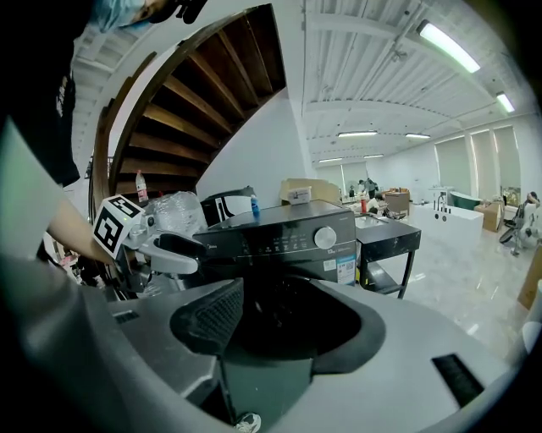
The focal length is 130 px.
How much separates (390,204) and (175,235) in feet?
17.232

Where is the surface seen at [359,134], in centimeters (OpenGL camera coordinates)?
(244.7, 235.3, -284.0)

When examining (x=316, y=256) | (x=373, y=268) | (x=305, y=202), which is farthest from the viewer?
(x=373, y=268)

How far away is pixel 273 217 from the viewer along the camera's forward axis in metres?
0.479

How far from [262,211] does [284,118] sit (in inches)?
61.94

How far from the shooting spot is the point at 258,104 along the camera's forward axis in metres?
1.467

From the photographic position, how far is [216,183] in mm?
1807

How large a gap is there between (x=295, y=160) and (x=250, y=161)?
2.096ft

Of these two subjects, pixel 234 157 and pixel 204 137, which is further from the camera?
pixel 234 157

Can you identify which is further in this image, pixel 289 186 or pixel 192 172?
pixel 192 172

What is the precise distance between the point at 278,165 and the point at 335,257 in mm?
1577

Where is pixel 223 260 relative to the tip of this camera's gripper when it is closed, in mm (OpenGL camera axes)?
(-175, -105, -328)

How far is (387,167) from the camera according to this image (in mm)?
4450

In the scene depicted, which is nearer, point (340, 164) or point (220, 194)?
point (220, 194)

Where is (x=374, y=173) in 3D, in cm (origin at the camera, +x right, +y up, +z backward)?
(448.0, 190.3, -461.2)

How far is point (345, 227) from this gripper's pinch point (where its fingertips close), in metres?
0.332

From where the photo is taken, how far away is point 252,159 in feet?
5.557

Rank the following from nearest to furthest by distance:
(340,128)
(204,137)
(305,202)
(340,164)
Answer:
(305,202) → (204,137) → (340,128) → (340,164)

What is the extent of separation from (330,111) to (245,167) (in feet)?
6.927

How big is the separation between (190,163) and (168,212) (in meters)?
1.307

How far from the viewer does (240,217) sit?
2.256 feet

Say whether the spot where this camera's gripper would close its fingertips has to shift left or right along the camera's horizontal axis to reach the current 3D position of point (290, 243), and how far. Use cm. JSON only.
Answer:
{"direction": "right", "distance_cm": 5.7}

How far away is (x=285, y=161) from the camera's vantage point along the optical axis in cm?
167.5

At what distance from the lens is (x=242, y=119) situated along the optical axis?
1.536 metres

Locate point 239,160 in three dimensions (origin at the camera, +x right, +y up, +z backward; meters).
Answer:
(-0.485, 0.811, -1.710)

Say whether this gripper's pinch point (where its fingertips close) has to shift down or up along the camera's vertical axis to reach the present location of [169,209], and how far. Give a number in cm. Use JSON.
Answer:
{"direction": "up", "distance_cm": 9.8}

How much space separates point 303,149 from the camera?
5.705ft
